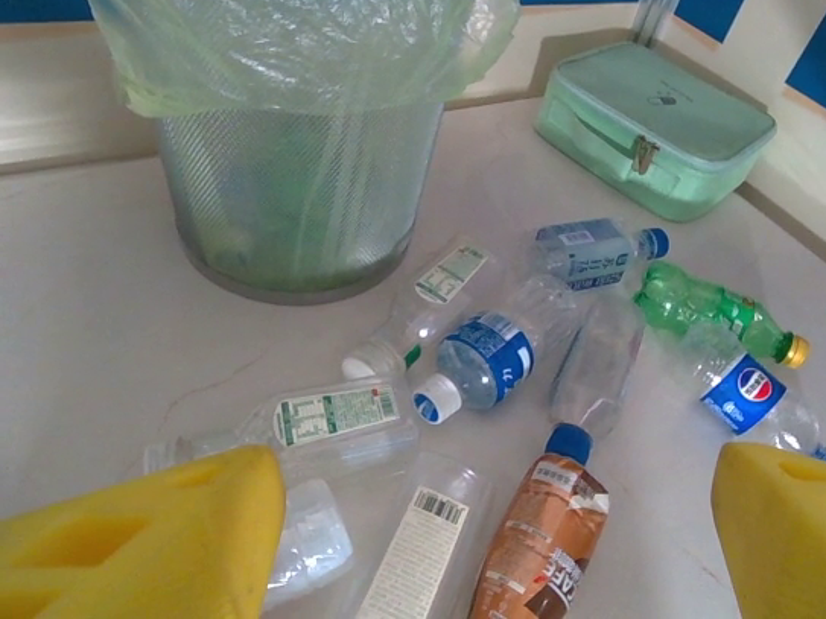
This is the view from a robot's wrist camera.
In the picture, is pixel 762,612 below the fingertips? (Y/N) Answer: Y.
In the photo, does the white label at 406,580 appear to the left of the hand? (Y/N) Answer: Y
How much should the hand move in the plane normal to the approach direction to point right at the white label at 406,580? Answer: The alignment correction needed for the white label at 406,580 in the gripper's own frame is 4.5 centimetres left and 22.1 centimetres down.
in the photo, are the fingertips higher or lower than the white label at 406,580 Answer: The fingertips are higher in the photo.
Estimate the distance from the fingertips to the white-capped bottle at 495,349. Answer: The fingertips are 34.6 centimetres from the white-capped bottle at 495,349.
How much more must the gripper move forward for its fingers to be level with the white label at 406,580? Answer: 13.9 centimetres in the pointing direction.
